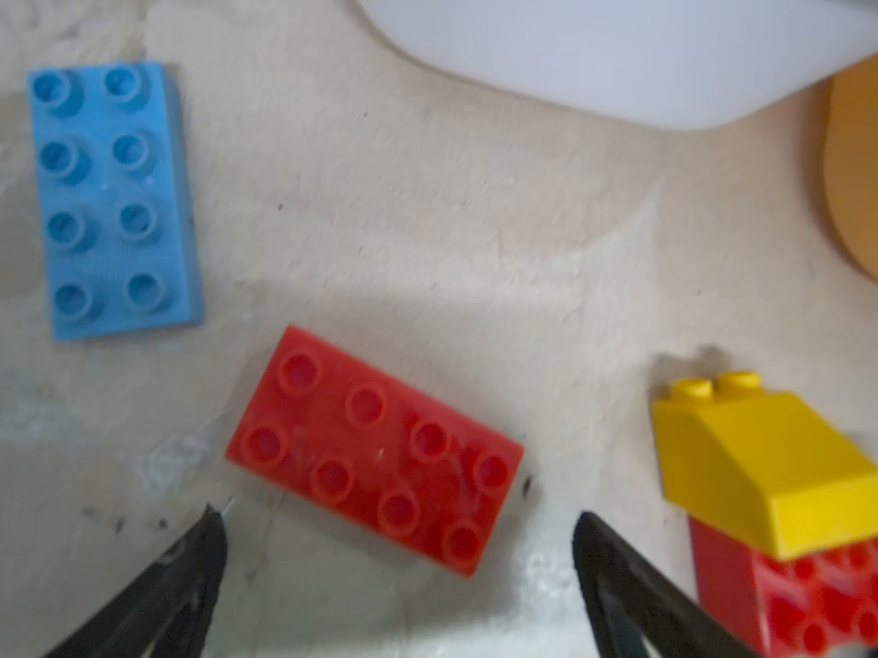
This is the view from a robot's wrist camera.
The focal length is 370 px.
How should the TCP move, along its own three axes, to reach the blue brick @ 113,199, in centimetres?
left 6.9 centimeters, up 7.1 centimeters, forward 3.3 centimeters

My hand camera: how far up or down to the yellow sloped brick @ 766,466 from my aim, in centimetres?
up 1.8 centimeters

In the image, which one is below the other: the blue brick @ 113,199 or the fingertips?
the fingertips

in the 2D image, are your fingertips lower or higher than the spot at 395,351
lower

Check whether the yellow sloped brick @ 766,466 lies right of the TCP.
yes

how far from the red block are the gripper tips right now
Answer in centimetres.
11.5 centimeters

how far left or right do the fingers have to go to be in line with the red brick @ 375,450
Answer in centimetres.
left 0.5 centimeters

